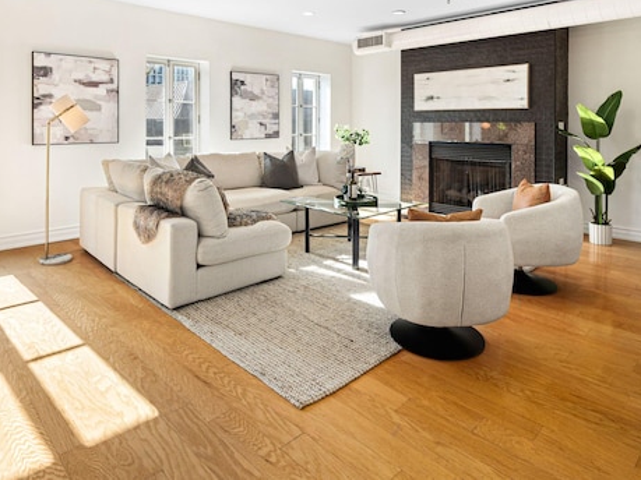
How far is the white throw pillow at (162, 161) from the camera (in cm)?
503.5
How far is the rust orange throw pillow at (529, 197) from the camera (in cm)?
368.4
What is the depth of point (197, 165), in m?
5.332
